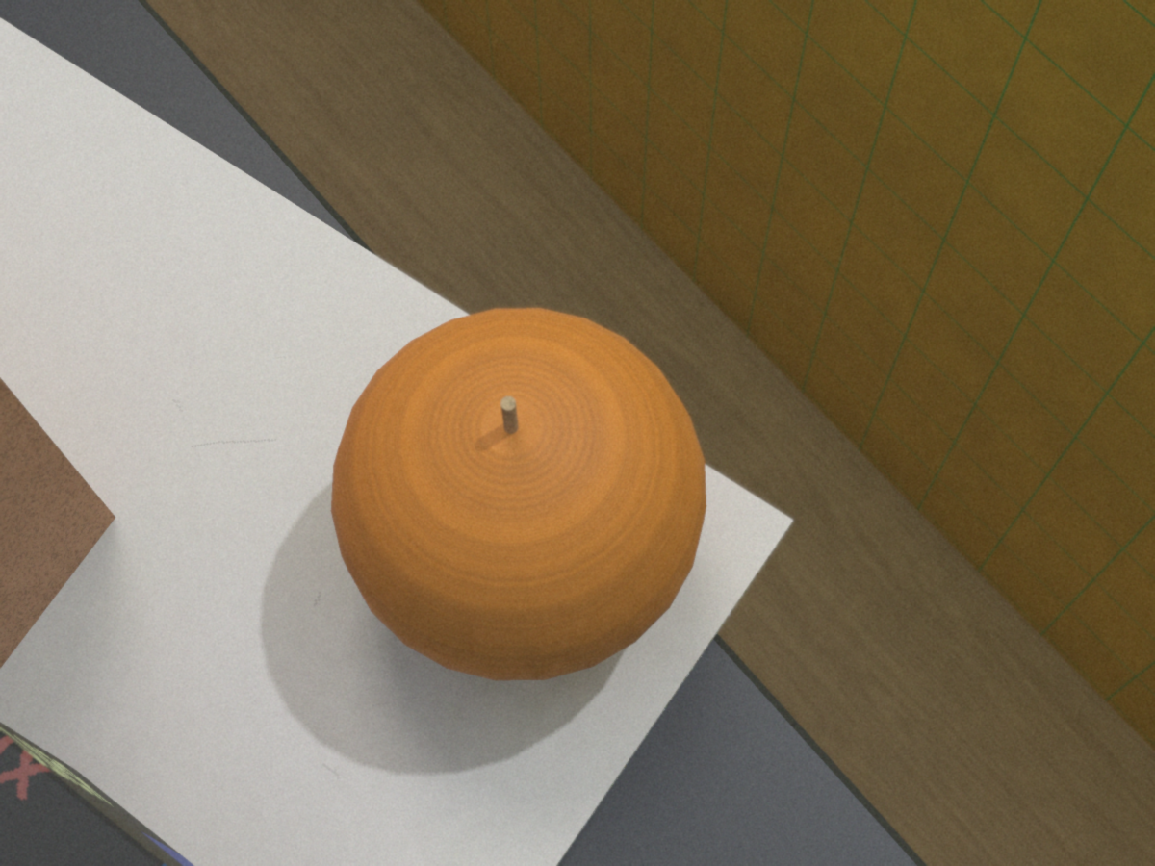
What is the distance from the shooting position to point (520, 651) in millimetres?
280

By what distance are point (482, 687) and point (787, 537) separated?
75.0 cm

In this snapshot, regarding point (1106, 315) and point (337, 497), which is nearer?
point (337, 497)

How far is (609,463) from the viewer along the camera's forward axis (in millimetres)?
273

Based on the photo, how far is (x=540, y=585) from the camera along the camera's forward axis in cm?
27.1

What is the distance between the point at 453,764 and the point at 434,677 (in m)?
0.018

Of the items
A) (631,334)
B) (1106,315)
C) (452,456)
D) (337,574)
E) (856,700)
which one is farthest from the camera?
(631,334)

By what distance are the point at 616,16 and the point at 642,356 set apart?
27.61 inches

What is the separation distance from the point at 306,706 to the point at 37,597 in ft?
0.193

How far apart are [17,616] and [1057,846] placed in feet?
2.627

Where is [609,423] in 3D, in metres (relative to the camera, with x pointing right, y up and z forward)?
(0.006, 0.002, 0.276)

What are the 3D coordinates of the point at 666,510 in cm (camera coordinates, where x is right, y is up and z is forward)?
(1.5, -1.3, 27.9)

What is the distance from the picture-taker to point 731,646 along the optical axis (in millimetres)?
1026

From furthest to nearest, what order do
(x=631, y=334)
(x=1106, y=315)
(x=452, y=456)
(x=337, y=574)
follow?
(x=631, y=334) > (x=1106, y=315) > (x=337, y=574) > (x=452, y=456)

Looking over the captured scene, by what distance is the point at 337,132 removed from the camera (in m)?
1.178

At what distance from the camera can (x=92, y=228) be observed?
1.188 feet

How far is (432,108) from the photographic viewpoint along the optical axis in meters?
1.185

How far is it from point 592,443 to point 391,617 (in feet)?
0.162

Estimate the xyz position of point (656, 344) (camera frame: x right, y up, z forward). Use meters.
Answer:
(0.055, 0.061, 1.109)

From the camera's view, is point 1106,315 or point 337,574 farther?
point 1106,315

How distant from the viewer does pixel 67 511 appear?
315 mm

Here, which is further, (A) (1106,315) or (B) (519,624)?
(A) (1106,315)

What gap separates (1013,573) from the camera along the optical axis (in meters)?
0.999
